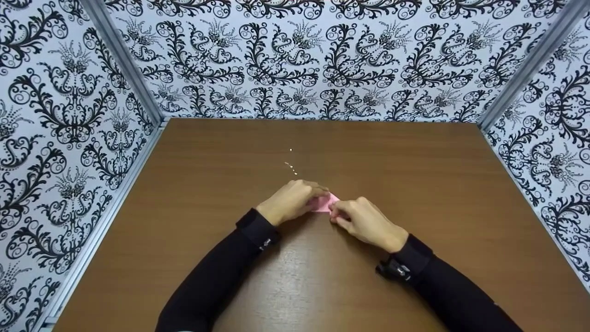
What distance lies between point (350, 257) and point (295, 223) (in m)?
0.157

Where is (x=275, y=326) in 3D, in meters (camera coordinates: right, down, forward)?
(-0.035, 0.306, 0.454)

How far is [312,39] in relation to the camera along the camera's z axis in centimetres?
66.7

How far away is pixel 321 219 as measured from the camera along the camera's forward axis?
624mm

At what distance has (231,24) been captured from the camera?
2.138 ft

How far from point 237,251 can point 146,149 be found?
586 mm

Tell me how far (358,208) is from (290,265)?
0.651 feet

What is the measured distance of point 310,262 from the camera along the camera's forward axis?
1.789ft

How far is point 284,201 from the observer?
21.01 inches

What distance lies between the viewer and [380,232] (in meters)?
0.493

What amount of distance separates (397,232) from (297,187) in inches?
8.99

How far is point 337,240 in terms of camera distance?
0.587 meters

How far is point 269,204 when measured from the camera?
529 millimetres

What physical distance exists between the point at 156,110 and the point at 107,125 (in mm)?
208

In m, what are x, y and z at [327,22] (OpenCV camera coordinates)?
(0.089, -0.371, 0.635)

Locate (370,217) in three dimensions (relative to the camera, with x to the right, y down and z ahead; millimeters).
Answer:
(162, 113, 507)

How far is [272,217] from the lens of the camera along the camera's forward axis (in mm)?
514

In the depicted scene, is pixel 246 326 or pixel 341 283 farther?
pixel 341 283

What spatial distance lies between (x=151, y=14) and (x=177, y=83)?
8.23 inches
